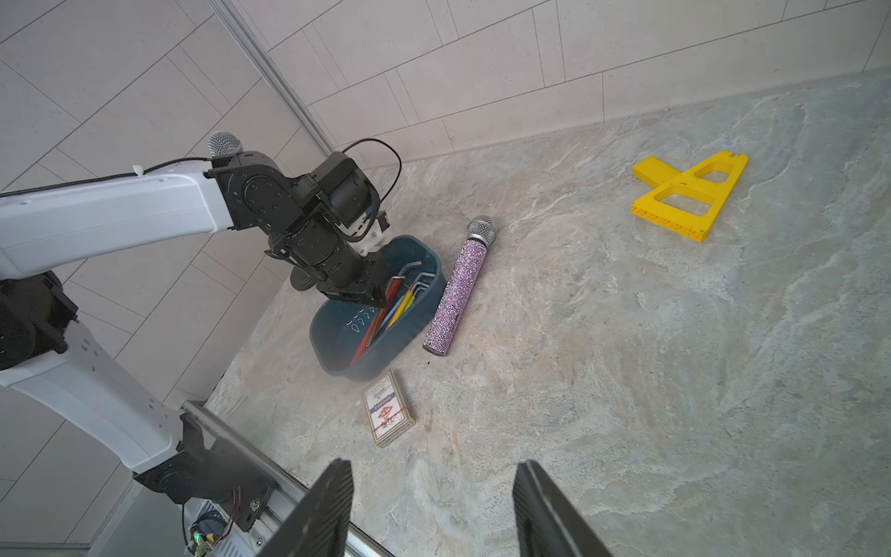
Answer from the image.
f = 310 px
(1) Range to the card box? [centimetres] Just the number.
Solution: 44.9
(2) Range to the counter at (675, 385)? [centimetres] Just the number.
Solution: 32.3
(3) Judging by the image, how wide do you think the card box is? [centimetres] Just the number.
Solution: 5.9
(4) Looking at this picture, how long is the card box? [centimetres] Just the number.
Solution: 8.6
